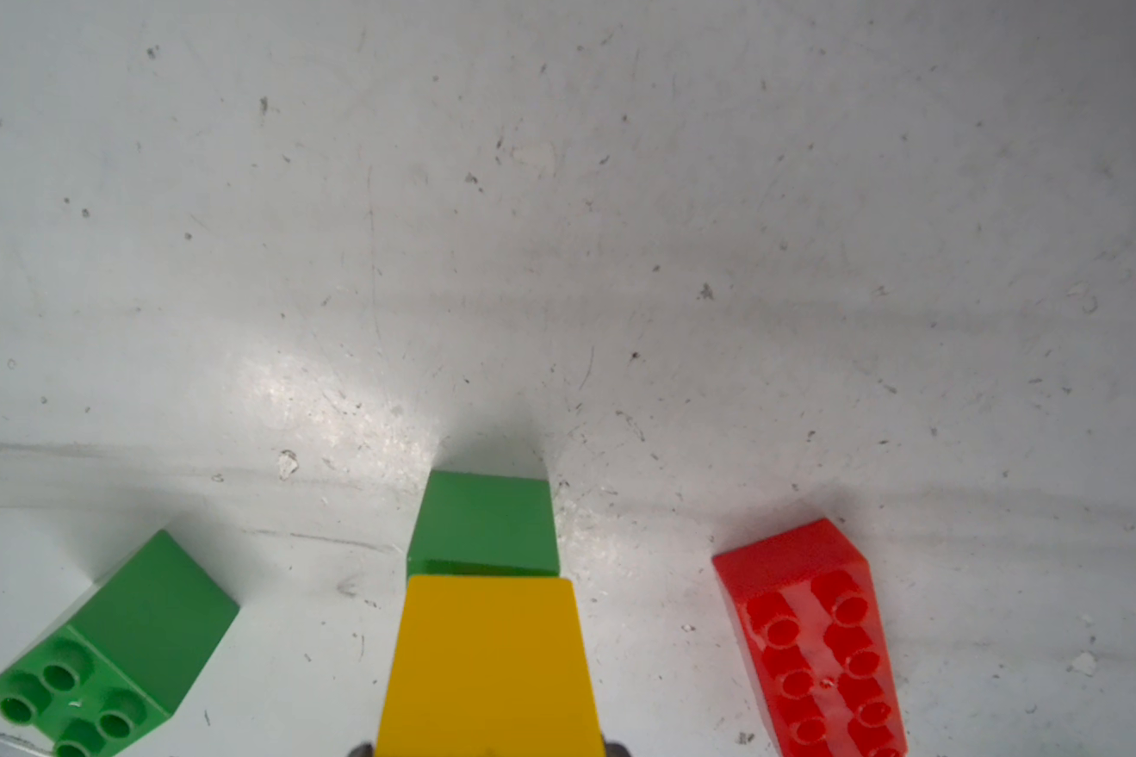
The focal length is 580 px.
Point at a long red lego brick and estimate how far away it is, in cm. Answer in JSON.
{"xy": [797, 581], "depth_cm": 14.1}
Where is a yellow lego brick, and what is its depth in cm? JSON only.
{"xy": [492, 742], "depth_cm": 9.0}
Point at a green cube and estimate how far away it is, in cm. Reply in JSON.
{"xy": [107, 674], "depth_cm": 13.2}
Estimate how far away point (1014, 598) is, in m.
0.161
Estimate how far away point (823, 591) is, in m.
0.141
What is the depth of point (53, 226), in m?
0.134
